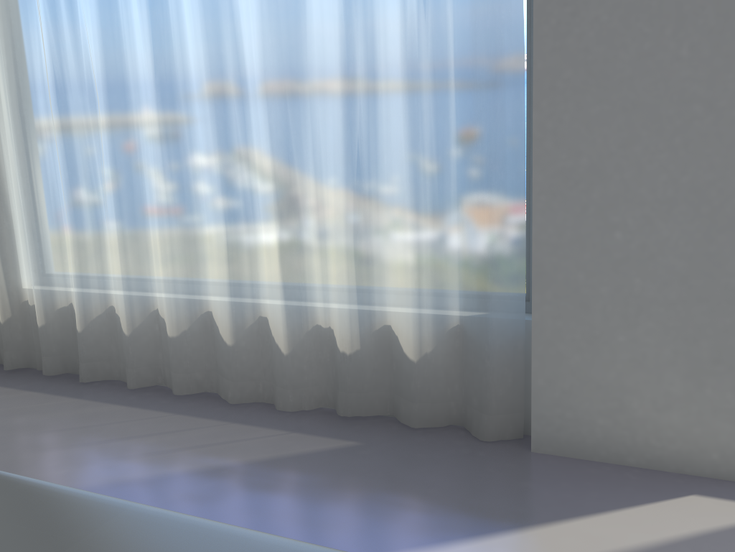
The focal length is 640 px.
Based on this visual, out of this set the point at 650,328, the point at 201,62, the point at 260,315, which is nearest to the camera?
the point at 650,328

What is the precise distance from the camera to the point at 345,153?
2.66m

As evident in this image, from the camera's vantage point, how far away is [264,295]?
3047 millimetres

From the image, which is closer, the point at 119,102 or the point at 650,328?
the point at 650,328

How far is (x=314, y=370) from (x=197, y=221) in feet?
3.06

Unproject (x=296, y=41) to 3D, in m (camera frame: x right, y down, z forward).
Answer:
(-0.30, -1.00, 2.71)

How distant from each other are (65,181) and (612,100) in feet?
8.78

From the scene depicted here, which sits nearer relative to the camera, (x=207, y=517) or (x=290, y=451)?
(x=207, y=517)

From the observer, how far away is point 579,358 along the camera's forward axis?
93.9 inches

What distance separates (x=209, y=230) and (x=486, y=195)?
137cm

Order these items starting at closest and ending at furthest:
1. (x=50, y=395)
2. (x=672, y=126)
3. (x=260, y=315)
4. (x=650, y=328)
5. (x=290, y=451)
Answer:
(x=672, y=126), (x=650, y=328), (x=290, y=451), (x=260, y=315), (x=50, y=395)

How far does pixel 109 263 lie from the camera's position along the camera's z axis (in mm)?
3414

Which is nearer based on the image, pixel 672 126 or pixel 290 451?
pixel 672 126

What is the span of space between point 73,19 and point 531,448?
296 cm

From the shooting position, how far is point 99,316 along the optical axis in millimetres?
3477

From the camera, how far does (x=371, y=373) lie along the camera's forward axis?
9.36ft

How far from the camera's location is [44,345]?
143 inches

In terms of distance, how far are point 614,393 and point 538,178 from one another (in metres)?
0.84

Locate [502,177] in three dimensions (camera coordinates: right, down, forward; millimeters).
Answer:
(513, -376, 2428)

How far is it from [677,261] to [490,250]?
654 mm

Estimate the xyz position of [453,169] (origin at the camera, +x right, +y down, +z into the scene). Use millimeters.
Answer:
(346, -428, 2571)

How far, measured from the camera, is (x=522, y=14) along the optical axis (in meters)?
2.34

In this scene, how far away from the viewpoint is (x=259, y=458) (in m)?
2.58
